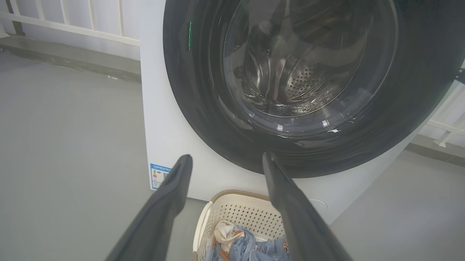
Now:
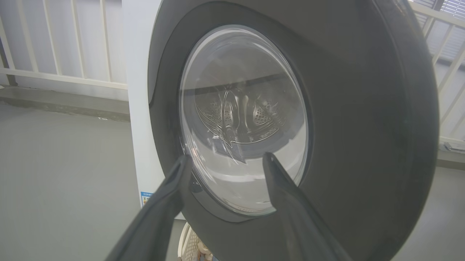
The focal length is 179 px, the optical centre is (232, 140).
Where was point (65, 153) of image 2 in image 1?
[70, 111]
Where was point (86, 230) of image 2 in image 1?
[87, 199]
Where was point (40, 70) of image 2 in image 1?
[47, 18]
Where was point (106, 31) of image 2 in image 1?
out of view
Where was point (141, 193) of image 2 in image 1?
[150, 165]
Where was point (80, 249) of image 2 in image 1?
[79, 220]
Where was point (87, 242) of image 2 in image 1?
[87, 213]
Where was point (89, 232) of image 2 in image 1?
[90, 202]
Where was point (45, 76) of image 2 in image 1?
[53, 25]
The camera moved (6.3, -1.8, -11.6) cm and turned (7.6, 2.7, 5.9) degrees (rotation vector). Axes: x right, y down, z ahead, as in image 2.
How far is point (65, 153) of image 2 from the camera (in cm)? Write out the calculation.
Same point in image 1: (70, 111)
Lens distortion: too large to triangulate
Estimated depth ~ 91.2 cm
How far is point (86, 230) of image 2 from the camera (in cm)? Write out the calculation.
Same point in image 1: (87, 199)
Lens distortion: too large to triangulate
Estimated depth ~ 57.9 cm
